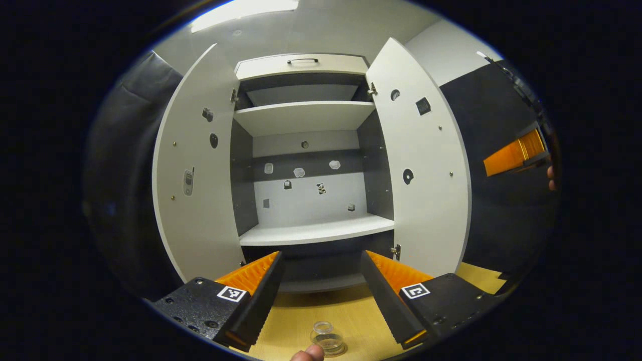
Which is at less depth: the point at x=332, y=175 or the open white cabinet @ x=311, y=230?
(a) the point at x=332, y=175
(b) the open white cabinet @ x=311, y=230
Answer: b
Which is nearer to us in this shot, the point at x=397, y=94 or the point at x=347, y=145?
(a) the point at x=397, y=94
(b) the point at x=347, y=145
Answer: a
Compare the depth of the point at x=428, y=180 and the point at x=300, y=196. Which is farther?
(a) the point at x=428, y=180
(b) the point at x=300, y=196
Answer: b
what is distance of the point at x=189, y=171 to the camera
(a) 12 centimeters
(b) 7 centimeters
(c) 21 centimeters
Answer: c
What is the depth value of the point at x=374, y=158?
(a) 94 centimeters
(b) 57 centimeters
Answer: b
